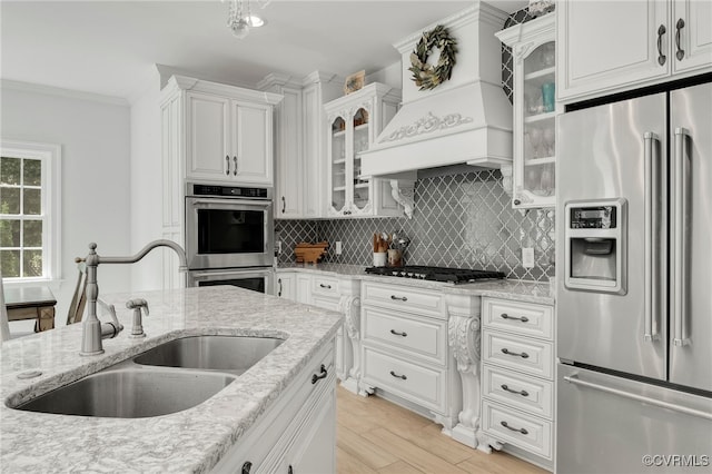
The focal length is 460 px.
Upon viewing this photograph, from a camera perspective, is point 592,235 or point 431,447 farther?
point 431,447

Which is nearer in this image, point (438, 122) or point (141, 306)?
point (141, 306)

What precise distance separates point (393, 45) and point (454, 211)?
4.65 feet

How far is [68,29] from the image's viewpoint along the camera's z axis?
3.43 metres

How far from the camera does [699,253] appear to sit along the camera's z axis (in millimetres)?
1708

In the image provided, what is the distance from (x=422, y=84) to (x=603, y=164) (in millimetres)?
1651

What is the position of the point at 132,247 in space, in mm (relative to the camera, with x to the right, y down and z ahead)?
(-2462, 117, 5059)

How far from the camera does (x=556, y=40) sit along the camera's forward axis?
7.21 ft

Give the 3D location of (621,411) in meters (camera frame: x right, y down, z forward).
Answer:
(1.12, 0.73, 1.93)

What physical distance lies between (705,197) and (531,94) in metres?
1.32

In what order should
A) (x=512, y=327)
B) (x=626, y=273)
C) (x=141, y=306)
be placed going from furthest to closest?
1. (x=512, y=327)
2. (x=626, y=273)
3. (x=141, y=306)

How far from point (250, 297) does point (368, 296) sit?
1350 mm

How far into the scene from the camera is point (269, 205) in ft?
13.8

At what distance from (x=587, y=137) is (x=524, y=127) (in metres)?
0.78

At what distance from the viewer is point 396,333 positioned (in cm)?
320

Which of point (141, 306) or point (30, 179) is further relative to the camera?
point (30, 179)

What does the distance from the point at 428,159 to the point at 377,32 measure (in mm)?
1152

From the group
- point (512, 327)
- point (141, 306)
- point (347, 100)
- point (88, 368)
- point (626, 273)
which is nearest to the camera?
point (88, 368)

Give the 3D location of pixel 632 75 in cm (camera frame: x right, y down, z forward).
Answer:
(117, -68, 194)

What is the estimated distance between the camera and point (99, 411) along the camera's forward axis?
1.18 meters

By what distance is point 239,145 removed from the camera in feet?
13.3

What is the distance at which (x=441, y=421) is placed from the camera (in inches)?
114

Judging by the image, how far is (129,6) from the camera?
3.09 meters
